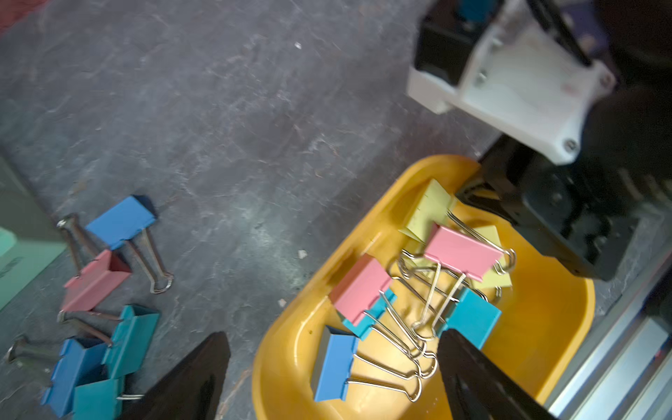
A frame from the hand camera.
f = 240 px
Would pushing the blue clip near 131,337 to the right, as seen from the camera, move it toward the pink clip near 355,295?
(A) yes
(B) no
(A) yes
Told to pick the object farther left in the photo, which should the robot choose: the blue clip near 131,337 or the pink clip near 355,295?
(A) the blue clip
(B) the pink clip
(A) the blue clip
